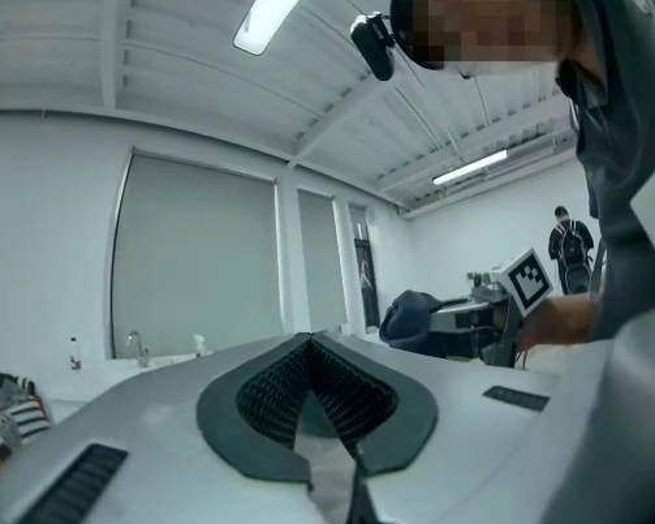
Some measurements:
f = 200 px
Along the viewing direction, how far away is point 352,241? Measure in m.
2.9 m.
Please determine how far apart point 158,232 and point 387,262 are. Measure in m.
3.2 m.
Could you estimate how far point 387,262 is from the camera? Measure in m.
3.4 m.
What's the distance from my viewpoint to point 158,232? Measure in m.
1.3 m.
